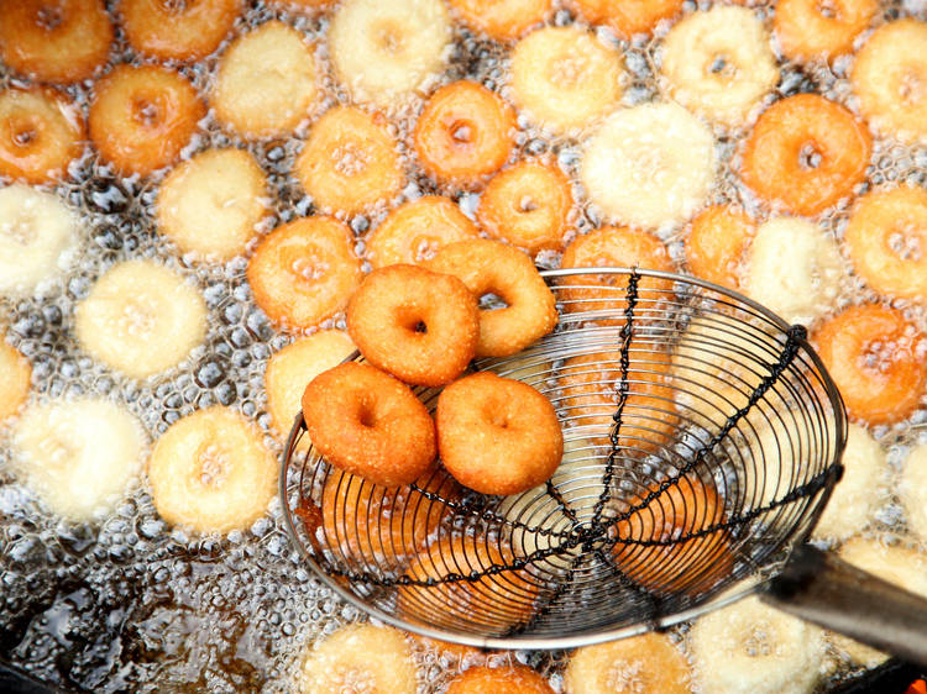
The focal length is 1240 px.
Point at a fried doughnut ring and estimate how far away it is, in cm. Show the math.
Pixel: (474, 593)
Edge pixels: (406, 573), (538, 594)
Apparent size = √((538 − 406)² + (594 − 573)²) = 134 px
Actual size ≈ 6.2 cm
Depth = focal length × actual size ÷ apparent size = 1240 × 6.2 ÷ 134 = 57.4 cm
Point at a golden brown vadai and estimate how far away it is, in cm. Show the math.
Pixel: (368, 424)
Edge pixels: (309, 382), (428, 467)
Apparent size = √((428 − 309)² + (467 − 382)²) = 146 px
Actual size ≈ 6.3 cm
Depth = focal length × actual size ÷ apparent size = 1240 × 6.3 ÷ 146 = 53.5 cm
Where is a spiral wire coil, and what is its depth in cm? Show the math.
Pixel: (622, 485)
Edge pixels: (335, 589), (829, 382)
Apparent size = √((829 − 335)² + (589 − 382)²) = 536 px
Actual size ≈ 25.2 cm
Depth = focal length × actual size ÷ apparent size = 1240 × 25.2 ÷ 536 = 58.3 cm
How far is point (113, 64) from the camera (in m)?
0.635
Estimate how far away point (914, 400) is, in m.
0.595
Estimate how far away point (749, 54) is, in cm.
60.7
